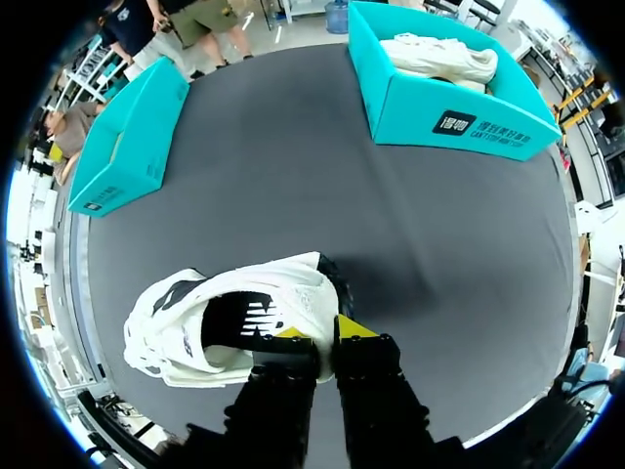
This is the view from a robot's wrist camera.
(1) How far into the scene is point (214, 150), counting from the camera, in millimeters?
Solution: It's about 298 mm away.
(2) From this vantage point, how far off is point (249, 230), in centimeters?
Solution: Roughly 28.1 cm from the viewpoint.
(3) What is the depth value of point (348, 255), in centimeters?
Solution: The camera is 27.1 cm from point (348, 255).
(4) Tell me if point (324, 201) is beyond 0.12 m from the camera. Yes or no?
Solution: Yes.
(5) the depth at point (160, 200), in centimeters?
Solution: Looks like 29.7 cm.
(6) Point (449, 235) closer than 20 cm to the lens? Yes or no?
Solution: No.
